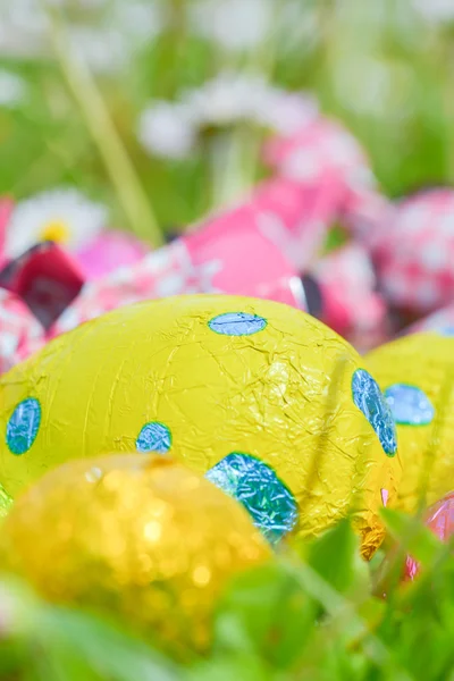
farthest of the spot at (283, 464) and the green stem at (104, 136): The green stem at (104, 136).
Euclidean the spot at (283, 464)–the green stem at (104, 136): 5.7 in.
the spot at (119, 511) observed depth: 5.8 in.
